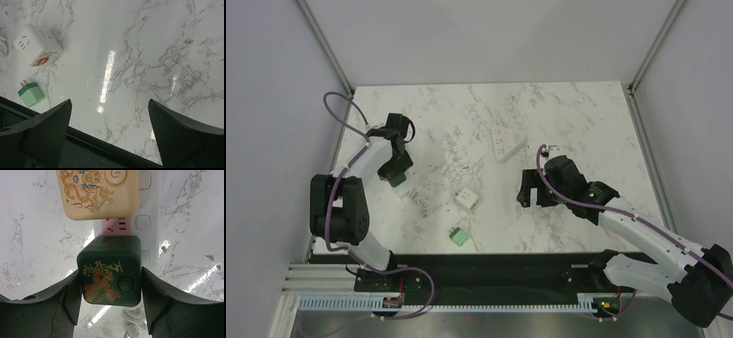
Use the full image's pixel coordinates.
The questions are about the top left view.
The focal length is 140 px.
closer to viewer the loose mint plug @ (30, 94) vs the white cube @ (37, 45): white cube
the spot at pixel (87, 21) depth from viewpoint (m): 0.261
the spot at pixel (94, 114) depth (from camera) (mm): 289
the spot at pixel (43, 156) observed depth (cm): 8.9
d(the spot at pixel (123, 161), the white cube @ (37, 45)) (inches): 11.2
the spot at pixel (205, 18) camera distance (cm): 20.2
